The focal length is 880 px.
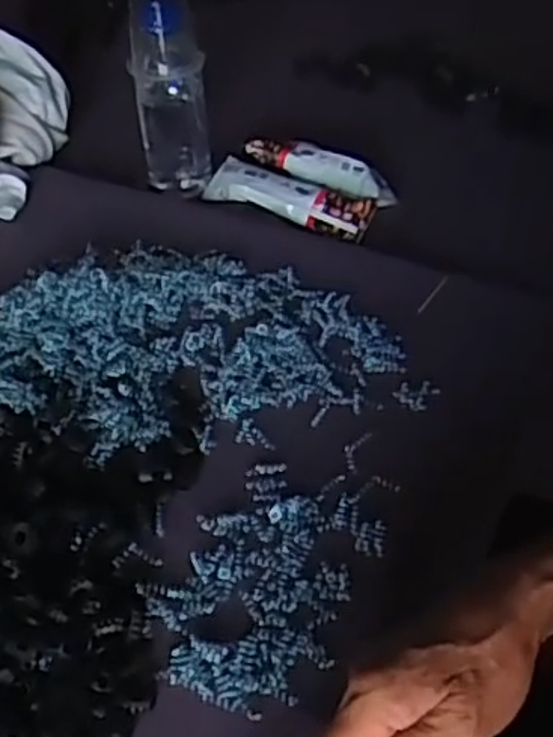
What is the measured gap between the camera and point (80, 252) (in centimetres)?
74.5

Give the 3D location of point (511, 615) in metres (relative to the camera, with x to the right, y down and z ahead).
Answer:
(0.100, 0.105, 0.377)

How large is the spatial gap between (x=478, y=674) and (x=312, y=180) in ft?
1.721

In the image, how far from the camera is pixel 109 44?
1.026 meters

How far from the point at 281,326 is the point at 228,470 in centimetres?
13.5

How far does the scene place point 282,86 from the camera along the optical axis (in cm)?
94.3

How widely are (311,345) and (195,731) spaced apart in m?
0.291

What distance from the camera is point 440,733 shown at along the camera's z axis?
1.178 feet

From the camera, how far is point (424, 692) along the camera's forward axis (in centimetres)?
36.2

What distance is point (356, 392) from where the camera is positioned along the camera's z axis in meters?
0.628

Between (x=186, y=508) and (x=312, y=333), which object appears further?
(x=312, y=333)

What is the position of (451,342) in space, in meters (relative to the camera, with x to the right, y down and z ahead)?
(0.140, -0.020, 0.712)

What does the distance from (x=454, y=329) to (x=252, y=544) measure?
10.56 inches

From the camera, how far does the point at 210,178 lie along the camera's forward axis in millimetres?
831

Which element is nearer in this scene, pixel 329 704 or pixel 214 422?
pixel 329 704

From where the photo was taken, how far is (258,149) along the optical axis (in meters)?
0.821

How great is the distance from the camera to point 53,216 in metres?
0.767

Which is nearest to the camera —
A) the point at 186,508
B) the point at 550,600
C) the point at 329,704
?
the point at 550,600

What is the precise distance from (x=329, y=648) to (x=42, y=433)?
0.235m

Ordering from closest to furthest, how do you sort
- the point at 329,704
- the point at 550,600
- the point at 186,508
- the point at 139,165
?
the point at 550,600
the point at 329,704
the point at 186,508
the point at 139,165

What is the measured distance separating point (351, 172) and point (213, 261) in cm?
16.4

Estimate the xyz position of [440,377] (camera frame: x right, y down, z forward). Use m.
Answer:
(0.134, 0.008, 0.725)
